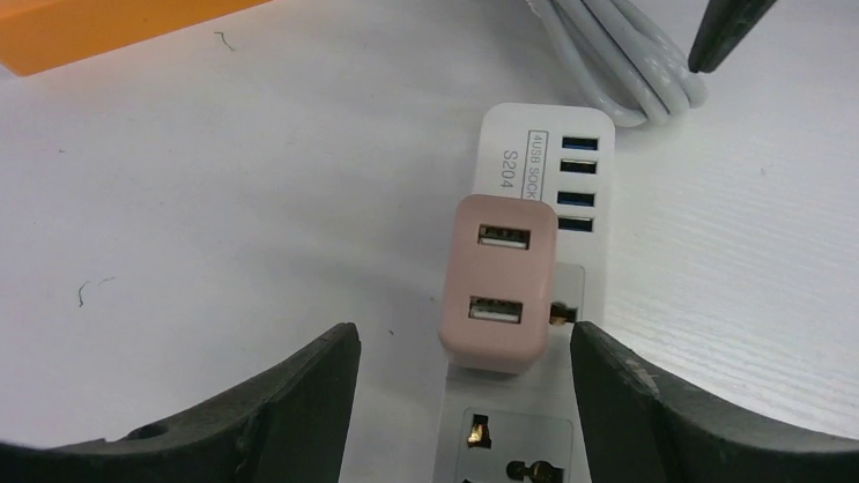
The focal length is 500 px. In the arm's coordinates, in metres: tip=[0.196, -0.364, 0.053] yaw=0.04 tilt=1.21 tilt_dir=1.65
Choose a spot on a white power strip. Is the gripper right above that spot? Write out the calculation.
White power strip: pixel (547, 142)
Spot straight below the gripper: (464, 333)
Error right in the picture: about 0.029 m
Error up in the picture: about 0.070 m
Picture right, in the arm's axes = (cos(yaw), sin(yaw)) = (cos(0.04), sin(0.04)) = (0.999, 0.040)
Picture up, in the arm's axes = (-sin(yaw), cos(yaw)) = (-0.040, 0.999)
Move = error right * picture right + error up * picture up = 0.029 * (0.999, 0.040) + 0.070 * (-0.040, 0.999) = (0.026, 0.071) m
Goal = tip + move = (0.196, -0.364) + (0.026, 0.071) = (0.222, -0.293) m
Distance to move = sqrt(0.026^2 + 0.071^2) = 0.076 m
Lined up (within 0.02 m)? 0.076 >= 0.02, so no
